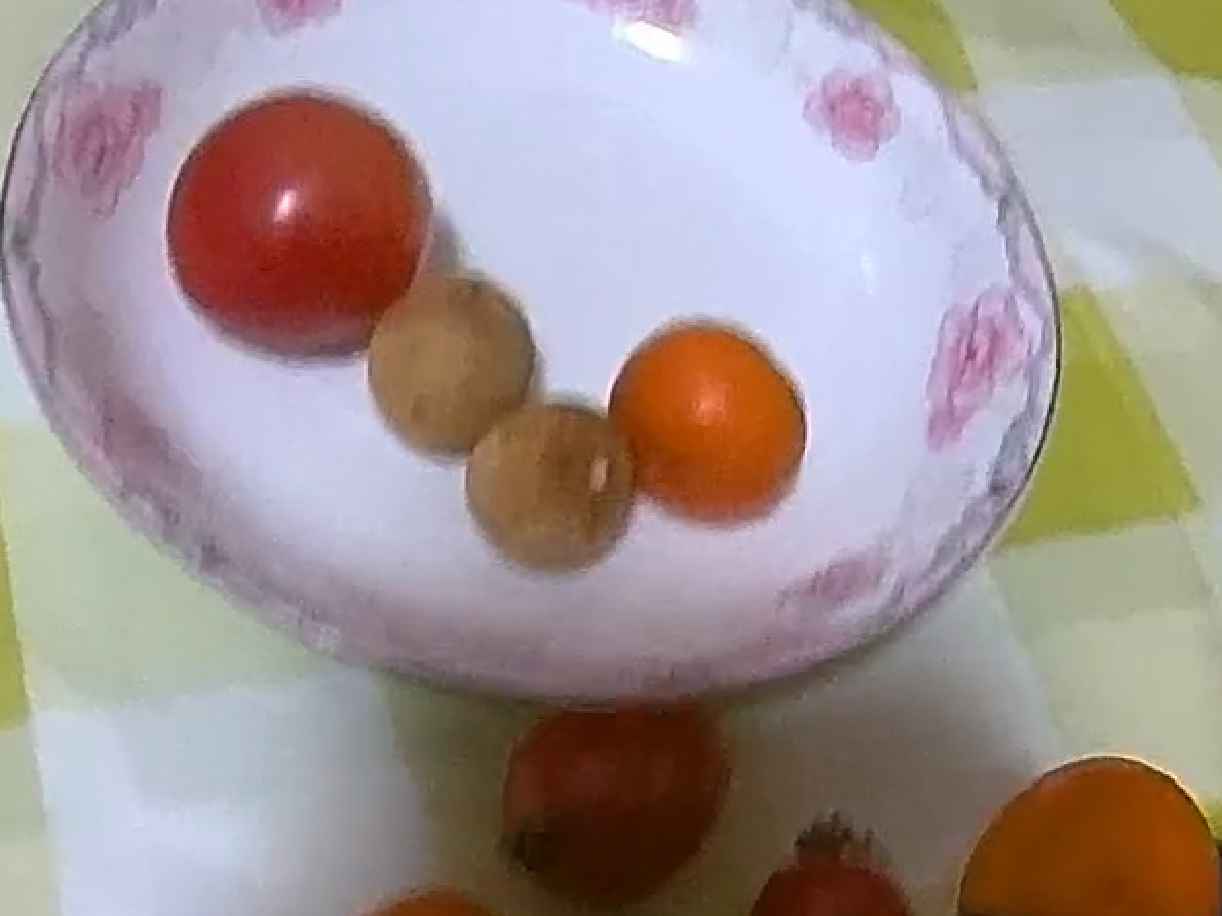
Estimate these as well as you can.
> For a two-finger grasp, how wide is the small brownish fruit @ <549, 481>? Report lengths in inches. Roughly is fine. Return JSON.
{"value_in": 1}
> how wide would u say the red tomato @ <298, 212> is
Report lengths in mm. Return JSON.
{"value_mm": 41}
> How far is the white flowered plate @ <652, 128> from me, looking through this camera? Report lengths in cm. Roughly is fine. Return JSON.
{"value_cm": 29}
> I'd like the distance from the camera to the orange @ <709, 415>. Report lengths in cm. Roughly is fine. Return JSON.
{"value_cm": 23}
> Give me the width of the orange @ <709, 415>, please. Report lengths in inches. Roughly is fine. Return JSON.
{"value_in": 1}
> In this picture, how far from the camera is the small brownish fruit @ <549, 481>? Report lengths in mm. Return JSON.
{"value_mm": 229}
